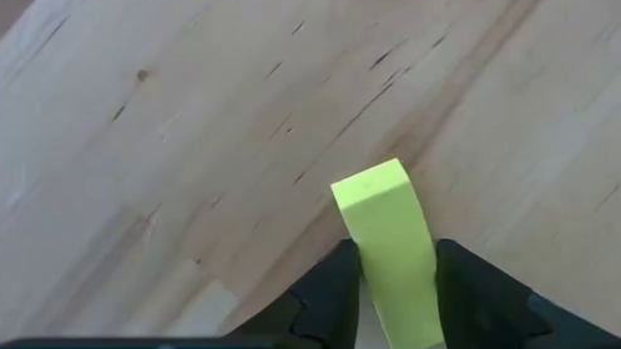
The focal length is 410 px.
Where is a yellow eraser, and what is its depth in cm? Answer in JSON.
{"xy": [374, 195], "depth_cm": 9.3}
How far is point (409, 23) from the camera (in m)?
0.095
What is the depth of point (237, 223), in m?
0.098
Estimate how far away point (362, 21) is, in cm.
9.5
